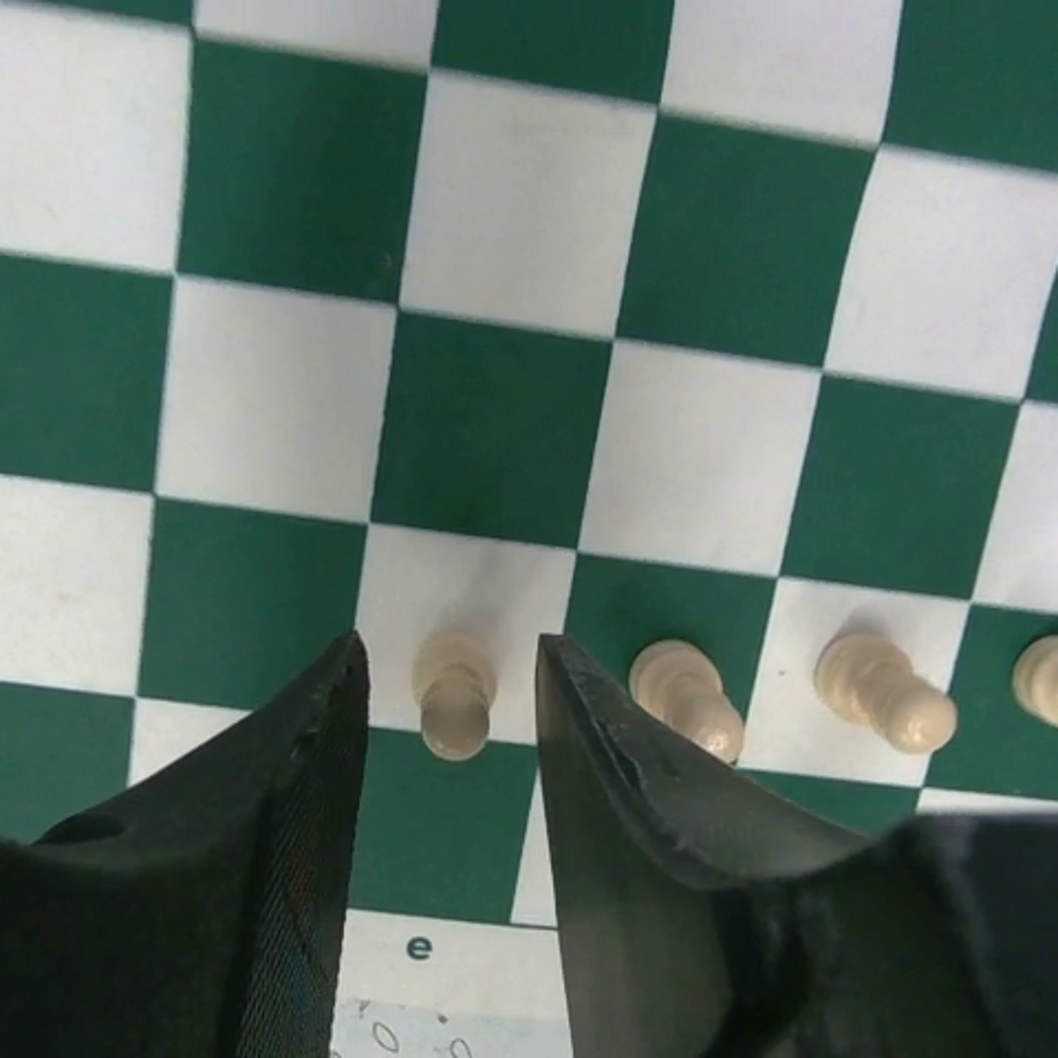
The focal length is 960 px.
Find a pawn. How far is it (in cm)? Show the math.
Location: (867, 684)
Edges: (862, 724), (912, 664)
Size in the image = √((912 − 862)² + (724 − 664)²) = 78 px
Actual size ≈ 1.3 cm
Depth = focal length × actual size ÷ size in the image = 960 × 1.3 ÷ 78 = 16.0 cm
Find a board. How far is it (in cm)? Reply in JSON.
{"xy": [122, 340], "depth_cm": 15.8}
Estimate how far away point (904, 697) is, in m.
0.152
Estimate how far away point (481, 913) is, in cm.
18.2
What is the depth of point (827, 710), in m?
0.177
